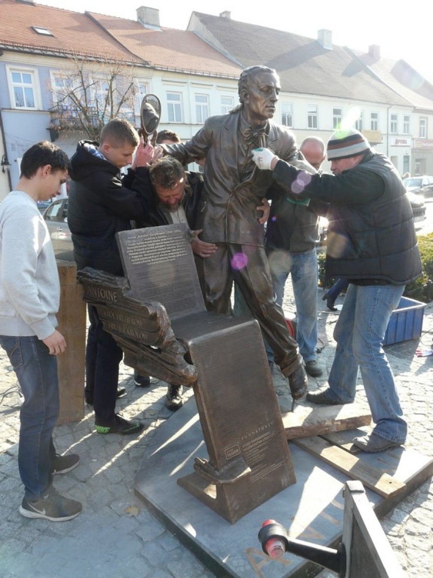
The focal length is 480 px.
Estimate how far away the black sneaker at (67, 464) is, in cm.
299.4
